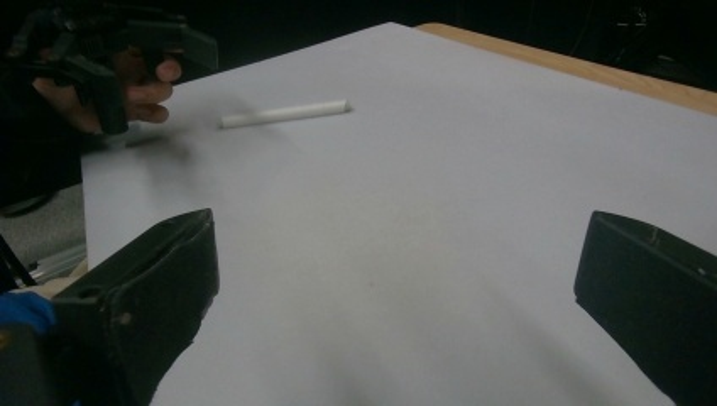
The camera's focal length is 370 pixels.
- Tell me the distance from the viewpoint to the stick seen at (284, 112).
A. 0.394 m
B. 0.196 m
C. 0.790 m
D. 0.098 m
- A
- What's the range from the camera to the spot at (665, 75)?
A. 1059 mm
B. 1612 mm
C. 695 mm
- B
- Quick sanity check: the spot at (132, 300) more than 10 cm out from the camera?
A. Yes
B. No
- B
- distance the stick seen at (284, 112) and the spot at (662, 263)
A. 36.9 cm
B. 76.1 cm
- A
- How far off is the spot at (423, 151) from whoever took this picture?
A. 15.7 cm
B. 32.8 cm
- B
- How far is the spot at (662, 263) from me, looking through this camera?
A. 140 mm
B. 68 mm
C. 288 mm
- B
